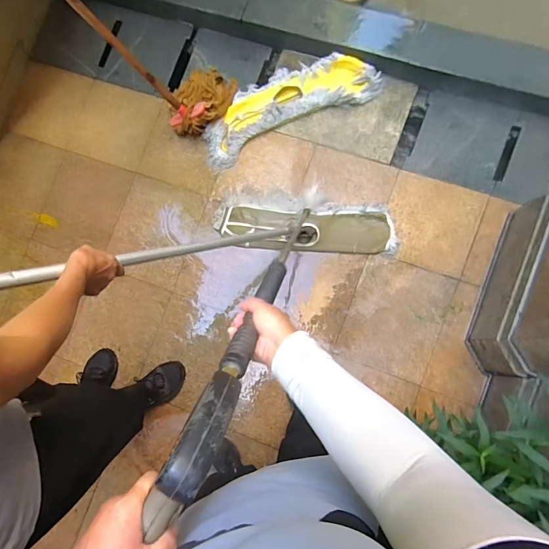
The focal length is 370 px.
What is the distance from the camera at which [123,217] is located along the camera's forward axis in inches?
54.14

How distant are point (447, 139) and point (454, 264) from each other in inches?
17.51

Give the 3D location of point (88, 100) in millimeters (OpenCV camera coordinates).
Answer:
(-731, -657, 1473)

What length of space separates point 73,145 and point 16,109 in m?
0.29

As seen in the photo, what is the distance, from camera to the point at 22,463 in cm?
41.8

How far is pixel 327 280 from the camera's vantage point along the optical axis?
1.29 metres

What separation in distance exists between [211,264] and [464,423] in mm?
912

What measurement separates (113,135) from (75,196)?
0.892ft

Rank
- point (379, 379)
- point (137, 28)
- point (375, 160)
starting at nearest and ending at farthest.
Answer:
point (379, 379) → point (375, 160) → point (137, 28)

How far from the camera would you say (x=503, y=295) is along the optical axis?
3.827ft

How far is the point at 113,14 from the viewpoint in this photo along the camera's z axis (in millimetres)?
1553

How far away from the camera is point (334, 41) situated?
1.43 m

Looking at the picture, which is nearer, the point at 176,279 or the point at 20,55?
the point at 176,279

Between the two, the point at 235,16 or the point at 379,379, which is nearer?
the point at 379,379

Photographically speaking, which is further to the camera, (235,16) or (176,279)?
(235,16)

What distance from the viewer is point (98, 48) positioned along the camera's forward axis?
4.903ft

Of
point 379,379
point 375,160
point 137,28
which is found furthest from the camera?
point 137,28

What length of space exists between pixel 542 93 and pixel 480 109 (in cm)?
17.1

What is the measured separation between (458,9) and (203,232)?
1.83 metres

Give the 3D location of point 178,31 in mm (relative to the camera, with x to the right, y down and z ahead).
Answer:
(-388, -928, 1561)

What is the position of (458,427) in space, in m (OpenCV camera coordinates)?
(0.495, 0.427, 1.010)

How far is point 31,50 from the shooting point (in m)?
1.54

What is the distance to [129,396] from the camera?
0.86 meters
